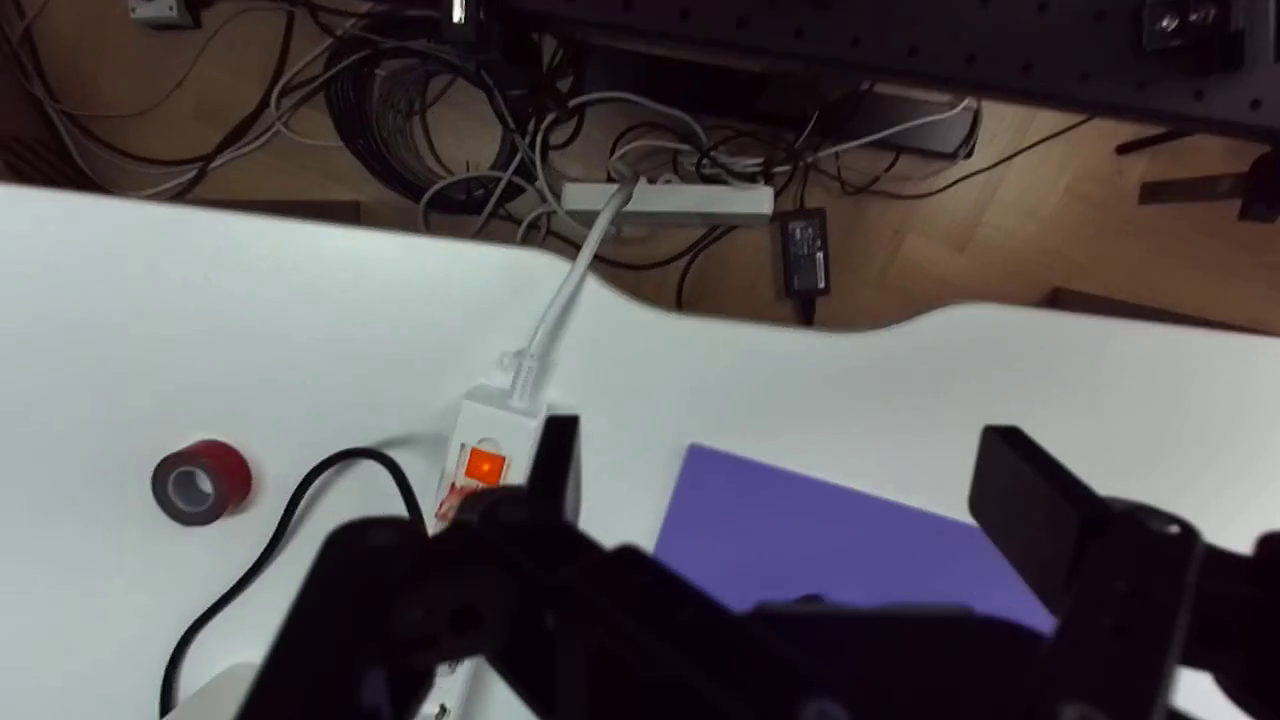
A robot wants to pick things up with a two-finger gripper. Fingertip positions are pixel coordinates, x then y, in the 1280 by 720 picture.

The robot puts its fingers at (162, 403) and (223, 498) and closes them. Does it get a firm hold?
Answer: No

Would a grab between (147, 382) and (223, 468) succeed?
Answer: No

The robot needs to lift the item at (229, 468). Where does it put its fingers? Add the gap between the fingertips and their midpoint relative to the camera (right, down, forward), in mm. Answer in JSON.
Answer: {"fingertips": [[177, 432], [240, 523]], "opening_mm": 72, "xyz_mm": [-286, 75, 484]}

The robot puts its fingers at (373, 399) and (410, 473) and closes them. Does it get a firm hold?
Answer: No

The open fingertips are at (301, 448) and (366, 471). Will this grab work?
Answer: No

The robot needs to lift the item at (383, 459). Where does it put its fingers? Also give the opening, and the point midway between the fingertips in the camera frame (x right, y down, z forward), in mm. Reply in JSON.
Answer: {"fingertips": [[309, 446], [333, 494]], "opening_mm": 36, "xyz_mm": [-212, 70, 482]}

